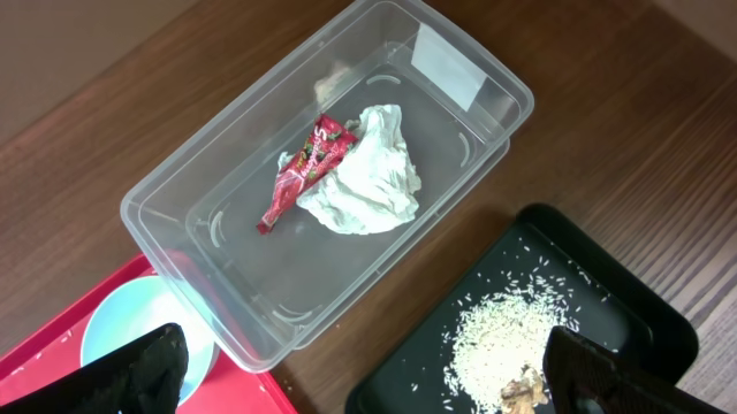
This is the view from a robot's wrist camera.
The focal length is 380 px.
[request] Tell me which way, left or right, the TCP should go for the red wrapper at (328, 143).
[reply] Left
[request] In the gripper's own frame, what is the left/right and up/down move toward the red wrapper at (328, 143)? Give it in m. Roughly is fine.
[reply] Left: 0.04 metres and down: 0.03 metres
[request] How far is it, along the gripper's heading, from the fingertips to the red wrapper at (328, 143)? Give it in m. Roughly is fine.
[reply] 0.30 metres
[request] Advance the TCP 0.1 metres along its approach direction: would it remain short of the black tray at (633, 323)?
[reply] Yes
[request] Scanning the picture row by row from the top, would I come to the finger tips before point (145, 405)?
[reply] Yes
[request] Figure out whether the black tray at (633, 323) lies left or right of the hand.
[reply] Right
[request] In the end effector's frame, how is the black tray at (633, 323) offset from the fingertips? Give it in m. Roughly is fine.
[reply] Right: 0.26 metres, down: 0.18 metres and forward: 0.21 metres
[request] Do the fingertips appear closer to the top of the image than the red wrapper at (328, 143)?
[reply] No
